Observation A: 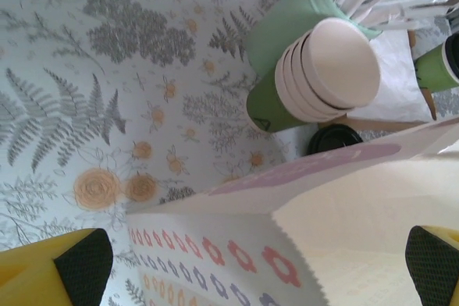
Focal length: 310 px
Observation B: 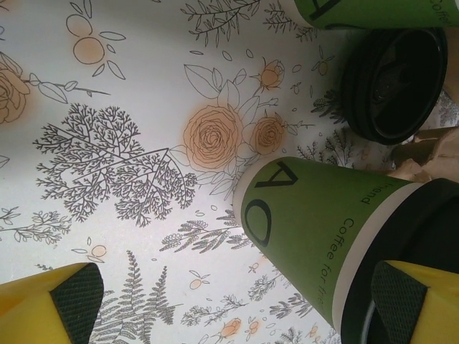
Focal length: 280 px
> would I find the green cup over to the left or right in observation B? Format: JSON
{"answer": "right"}
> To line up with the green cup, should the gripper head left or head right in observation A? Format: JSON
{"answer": "right"}
